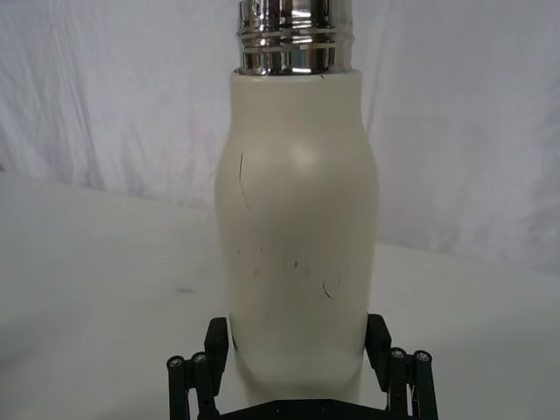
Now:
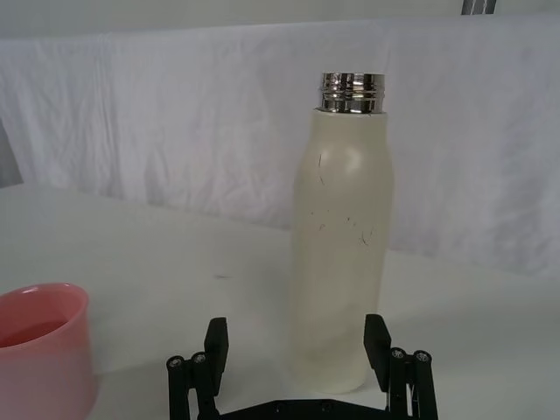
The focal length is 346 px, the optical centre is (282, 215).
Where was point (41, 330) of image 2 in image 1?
out of view
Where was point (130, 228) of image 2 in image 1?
[96, 225]
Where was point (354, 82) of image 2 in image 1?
[294, 13]
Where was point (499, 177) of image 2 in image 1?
[539, 151]
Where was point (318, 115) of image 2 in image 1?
[237, 82]
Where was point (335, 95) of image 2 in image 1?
[263, 42]
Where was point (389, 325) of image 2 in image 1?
hidden
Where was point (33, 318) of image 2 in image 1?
out of view
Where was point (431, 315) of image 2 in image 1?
[447, 342]
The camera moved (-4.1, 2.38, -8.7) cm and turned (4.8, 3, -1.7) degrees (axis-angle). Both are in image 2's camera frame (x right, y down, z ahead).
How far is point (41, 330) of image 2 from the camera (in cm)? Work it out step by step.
Match in image 1: out of view, so can't triangulate
Estimated depth ≈ 23.9 cm
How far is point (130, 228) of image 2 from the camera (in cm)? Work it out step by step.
Match in image 1: (96, 225)
Lens distortion: small
With the camera's turn undone = (96, 225) rotated by (-4.8, -3, 1.7) degrees = (70, 249)
Disparity in x = 70 − 130 = -60 px
Pixels from centre = 70 − 282 = -212 px
Depth = (focal length × move right − pixels from centre × move ahead) / disparity = (346 × (-4.1) − (-212) × (-8.7)) / (-60) = (-1418.6 − 1844.4) / (-60) = -3263 / (-60) = 54.4 cm
